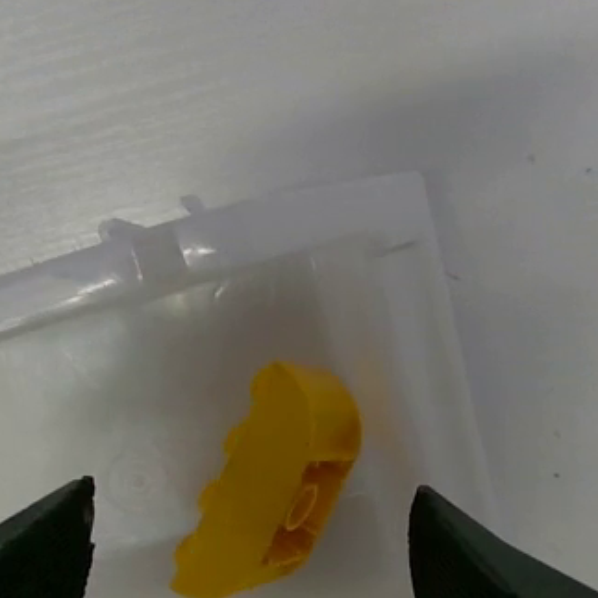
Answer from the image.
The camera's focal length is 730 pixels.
- distance left right from fingers to the yellow curved lego, in mm? Roughly is fine. Reply in plain English.
- Roughly 4 mm to the right for the yellow curved lego.
